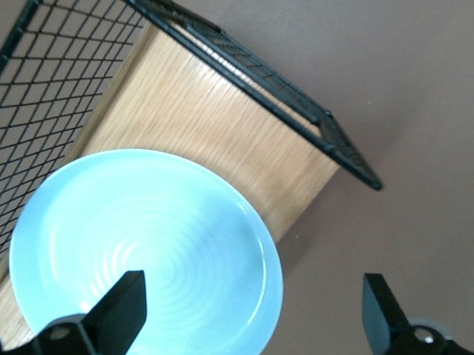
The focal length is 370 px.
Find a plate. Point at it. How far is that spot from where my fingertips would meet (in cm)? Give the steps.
Where the fingertips would meet: at (258, 282), depth ≈ 16.4 cm
Plate: at (119, 211), depth ≈ 25.0 cm
Ahead = object depth - fingertip depth = 25.0 - 16.4 = 8.6 cm
Right of the fingertips ≈ -10.0 cm
Down from the fingertips ≈ -1.7 cm
Total distance = √(ahead² + right² + down²) = √(8.6² + (-10.0)² + (-1.7)²) = 13.3 cm
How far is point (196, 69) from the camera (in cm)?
23.5
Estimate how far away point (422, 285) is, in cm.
43.6
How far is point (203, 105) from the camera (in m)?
0.240
